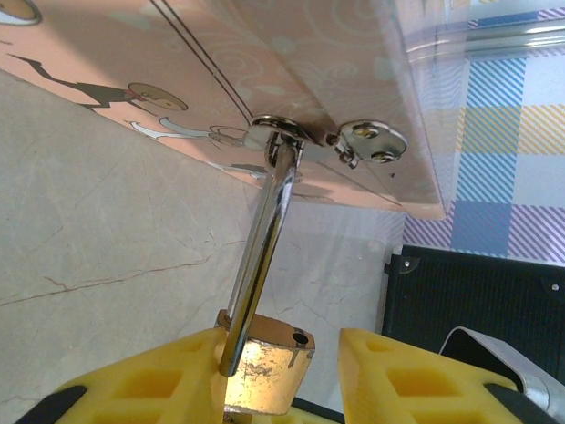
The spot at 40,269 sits 3.6 in from the camera.
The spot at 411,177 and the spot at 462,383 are 2.1 in apart.
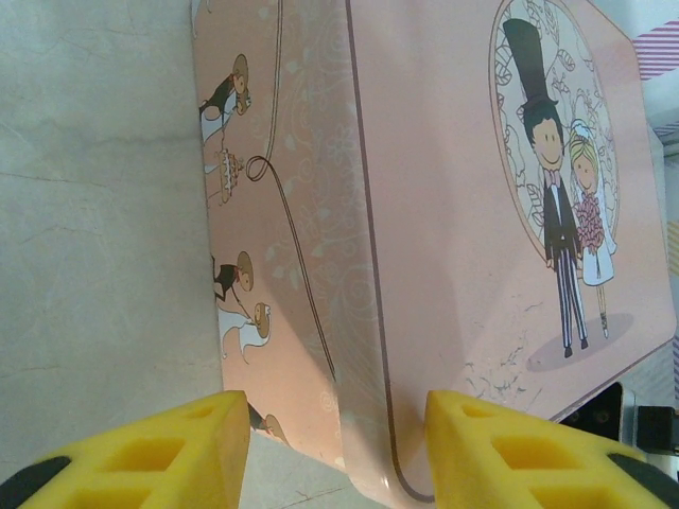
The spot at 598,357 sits 6.4 in from the camera.
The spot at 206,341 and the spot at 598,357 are 6.0 in apart.
